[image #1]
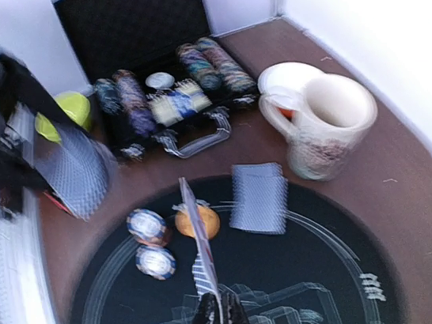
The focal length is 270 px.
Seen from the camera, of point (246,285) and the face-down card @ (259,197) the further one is the face-down card @ (259,197).
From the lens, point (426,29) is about 0.312 metres away.
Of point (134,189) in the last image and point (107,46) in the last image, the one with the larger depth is point (107,46) in the last image.
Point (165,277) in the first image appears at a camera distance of 0.333 metres.
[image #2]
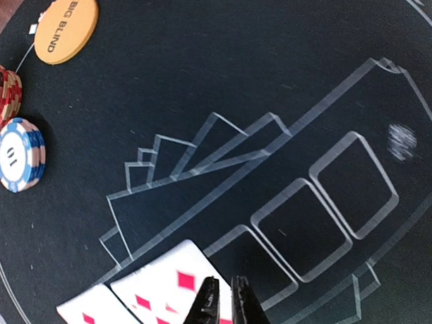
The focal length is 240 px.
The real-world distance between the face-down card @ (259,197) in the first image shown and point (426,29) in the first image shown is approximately 0.397 metres.
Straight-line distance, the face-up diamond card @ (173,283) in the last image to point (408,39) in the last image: 0.192 metres.
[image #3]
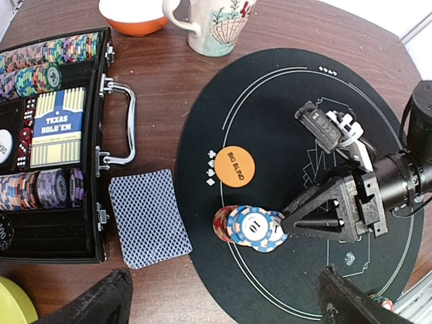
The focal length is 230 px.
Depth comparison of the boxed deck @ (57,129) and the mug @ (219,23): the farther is the mug.
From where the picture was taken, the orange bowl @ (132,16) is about 0.236 metres away.
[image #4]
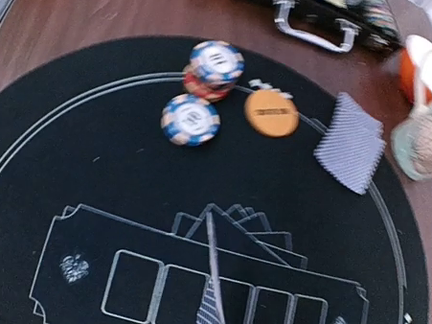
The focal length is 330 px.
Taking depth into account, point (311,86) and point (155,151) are 0.183 metres apart.
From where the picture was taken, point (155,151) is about 0.246 metres away.
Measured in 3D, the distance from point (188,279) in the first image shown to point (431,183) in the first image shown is 0.431 metres.
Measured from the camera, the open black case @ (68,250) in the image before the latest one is 0.190 metres away.
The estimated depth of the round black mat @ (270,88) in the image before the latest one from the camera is 0.311 metres.
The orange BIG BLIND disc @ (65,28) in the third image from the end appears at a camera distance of 0.106 metres.
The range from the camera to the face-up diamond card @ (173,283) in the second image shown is 0.113 metres.
